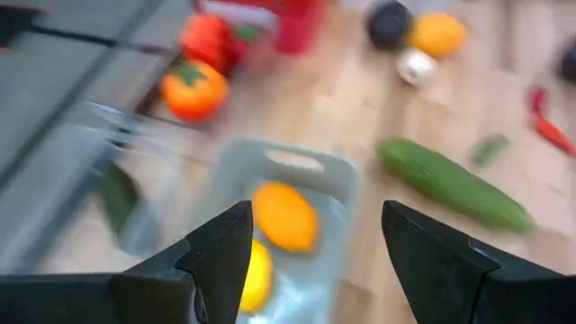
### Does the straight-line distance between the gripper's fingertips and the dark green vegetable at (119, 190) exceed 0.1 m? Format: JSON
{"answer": true}

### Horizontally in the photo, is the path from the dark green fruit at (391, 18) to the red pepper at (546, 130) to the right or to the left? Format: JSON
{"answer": "right"}

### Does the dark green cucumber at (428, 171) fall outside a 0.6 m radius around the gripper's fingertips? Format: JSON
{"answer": false}

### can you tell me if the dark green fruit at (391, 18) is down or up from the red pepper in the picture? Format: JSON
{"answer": "up"}

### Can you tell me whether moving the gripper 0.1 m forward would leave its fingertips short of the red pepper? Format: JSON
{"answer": true}

